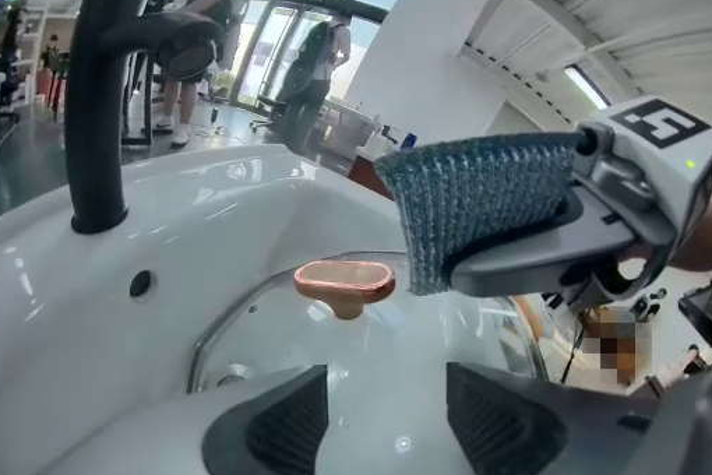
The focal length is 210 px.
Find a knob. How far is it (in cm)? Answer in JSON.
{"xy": [345, 281], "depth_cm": 13.3}
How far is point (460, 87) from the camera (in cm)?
263.8
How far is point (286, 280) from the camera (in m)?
0.277
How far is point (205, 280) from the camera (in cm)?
16.7
